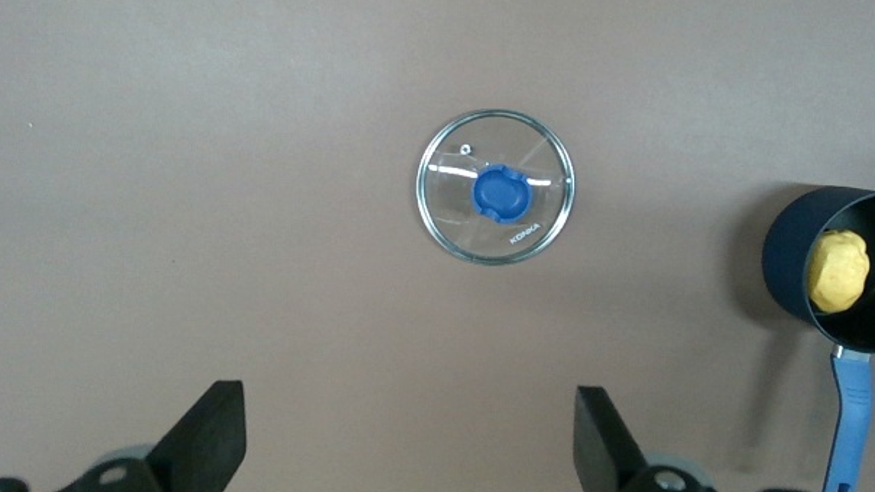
Measure the gap from the fingertips to the lid. A rough figure will do. around 0.42 metres
